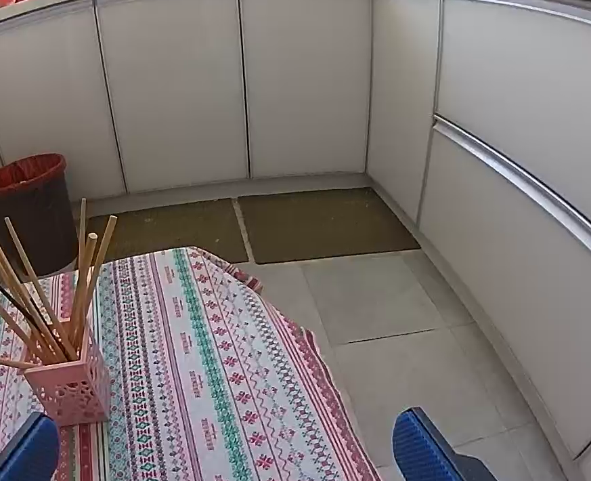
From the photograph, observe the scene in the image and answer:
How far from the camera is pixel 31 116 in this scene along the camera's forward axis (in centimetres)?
105.2

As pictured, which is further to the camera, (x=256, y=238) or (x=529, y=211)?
(x=256, y=238)

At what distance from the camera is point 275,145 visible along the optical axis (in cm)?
132.9

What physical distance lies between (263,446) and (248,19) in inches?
43.56

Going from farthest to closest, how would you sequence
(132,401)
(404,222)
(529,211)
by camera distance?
(404,222) → (529,211) → (132,401)

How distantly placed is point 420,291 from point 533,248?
396 mm

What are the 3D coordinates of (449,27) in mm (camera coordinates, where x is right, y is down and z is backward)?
(359, -484, -810)

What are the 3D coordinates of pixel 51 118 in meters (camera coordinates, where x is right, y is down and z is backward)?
(-0.718, -0.398, -1.078)

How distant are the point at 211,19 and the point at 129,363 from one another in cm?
98.6

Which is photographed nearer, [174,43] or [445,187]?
[445,187]

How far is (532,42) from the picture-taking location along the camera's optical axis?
1.897 ft

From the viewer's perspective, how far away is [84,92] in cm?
107.0

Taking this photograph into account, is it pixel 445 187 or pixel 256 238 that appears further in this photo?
pixel 256 238

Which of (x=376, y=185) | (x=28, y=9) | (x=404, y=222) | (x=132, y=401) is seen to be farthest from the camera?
(x=376, y=185)

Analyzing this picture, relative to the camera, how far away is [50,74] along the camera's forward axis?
1007 millimetres

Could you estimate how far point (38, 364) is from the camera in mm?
369

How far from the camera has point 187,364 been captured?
0.481m

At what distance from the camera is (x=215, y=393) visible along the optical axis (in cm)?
44.8

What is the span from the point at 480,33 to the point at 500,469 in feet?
2.700

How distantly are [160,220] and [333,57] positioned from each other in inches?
29.73

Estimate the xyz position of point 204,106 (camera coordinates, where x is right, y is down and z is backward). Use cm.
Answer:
(-26.0, -41.0, -120.1)

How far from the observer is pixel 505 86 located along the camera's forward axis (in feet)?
2.245

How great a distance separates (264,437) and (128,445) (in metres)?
0.147
